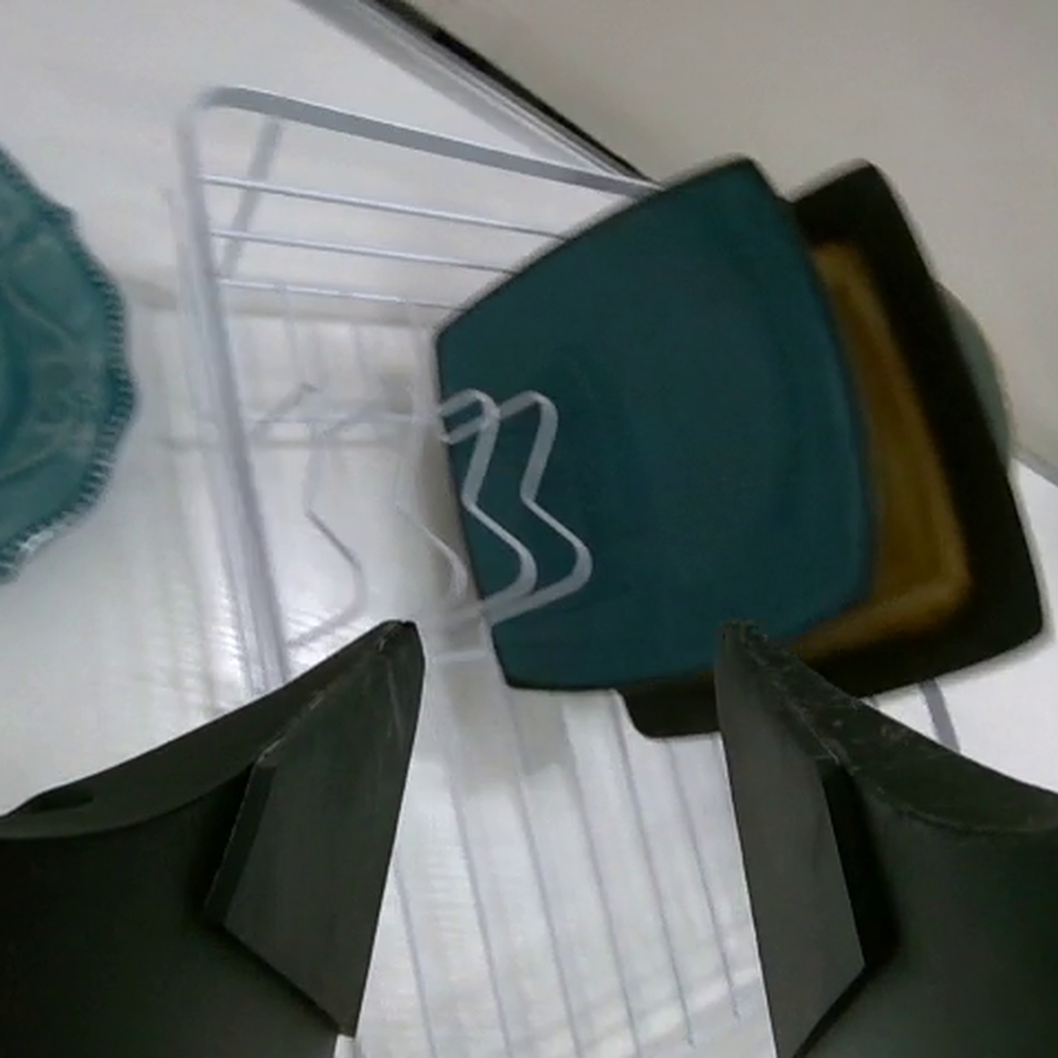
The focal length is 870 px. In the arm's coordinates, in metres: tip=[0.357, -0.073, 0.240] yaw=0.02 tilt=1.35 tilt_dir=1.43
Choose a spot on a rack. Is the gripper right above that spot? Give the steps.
Rack: at (563, 915)
Where the gripper would land: (220, 785)
Offset right in the image ~ 0.155 m
Offset up in the image ~ -0.045 m
Image right, in the arm's axes = (cos(yaw), sin(yaw)) = (cos(0.02), sin(0.02)) = (1.000, 0.020)
Image up, in the arm's axes = (-sin(yaw), cos(yaw)) = (-0.020, 1.000)
Move = offset right * image right + offset up * image up = 0.155 * (1.000, 0.020) + (-0.045) * (-0.020, 1.000) = (0.156, -0.042) m
Goal = tip + move = (0.357, -0.073) + (0.156, -0.042) = (0.513, -0.115) m
Distance to move = sqrt(0.156**2 + (-0.042)**2) = 0.162 m
Lined up (within 0.02 m)? 0.162 >= 0.02, so no
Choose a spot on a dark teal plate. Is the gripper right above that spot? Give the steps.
Dark teal plate: at (675, 331)
Where the gripper would land: (220, 785)
Offset right in the image ~ 0.099 m
Offset up in the image ~ 0.155 m
Image right, in the arm's axes = (cos(yaw), sin(yaw)) = (cos(0.02), sin(0.02)) = (1.000, 0.020)
Image up, in the arm's axes = (-sin(yaw), cos(yaw)) = (-0.020, 1.000)
Move = offset right * image right + offset up * image up = 0.099 * (1.000, 0.020) + 0.155 * (-0.020, 1.000) = (0.096, 0.157) m
Goal = tip + move = (0.357, -0.073) + (0.096, 0.157) = (0.453, 0.084) m
Distance to move = sqrt(0.096**2 + 0.157**2) = 0.184 m
Lined up (within 0.02 m)? 0.184 >= 0.02, so no
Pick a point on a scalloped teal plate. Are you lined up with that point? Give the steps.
Scalloped teal plate: at (9, 395)
Where the gripper would land: (220, 785)
Offset right in the image ~ -0.098 m
Offset up in the image ~ 0.126 m
Image right, in the arm's axes = (cos(yaw), sin(yaw)) = (cos(0.02), sin(0.02)) = (1.000, 0.020)
Image up, in the arm's axes = (-sin(yaw), cos(yaw)) = (-0.020, 1.000)
Move = offset right * image right + offset up * image up = -0.098 * (1.000, 0.020) + 0.126 * (-0.020, 1.000) = (-0.101, 0.124) m
Goal = tip + move = (0.357, -0.073) + (-0.101, 0.124) = (0.256, 0.051) m
Distance to move = sqrt((-0.101)**2 + 0.124**2) = 0.160 m
Lined up (within 0.02 m)? 0.160 >= 0.02, so no
